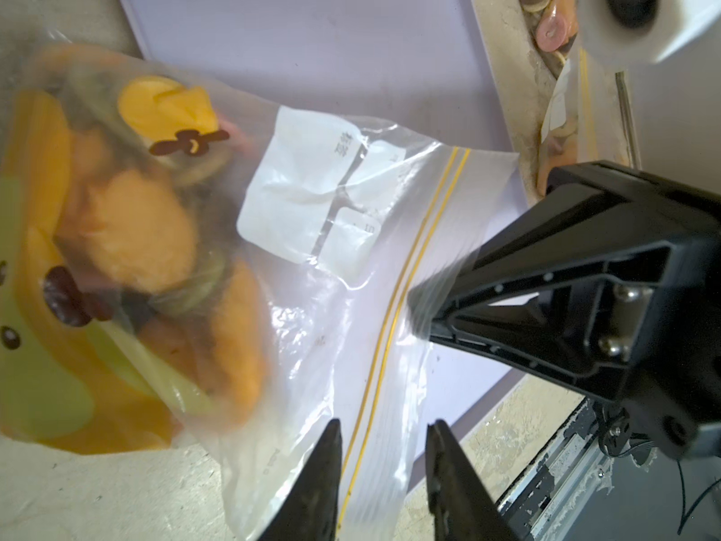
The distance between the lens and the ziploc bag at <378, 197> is 10.2 cm.
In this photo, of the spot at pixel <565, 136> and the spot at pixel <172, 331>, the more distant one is the spot at pixel <565, 136>.
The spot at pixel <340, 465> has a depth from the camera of 9.0 cm.
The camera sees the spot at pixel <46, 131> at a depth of 9.9 cm.
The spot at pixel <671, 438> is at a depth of 8.7 cm.
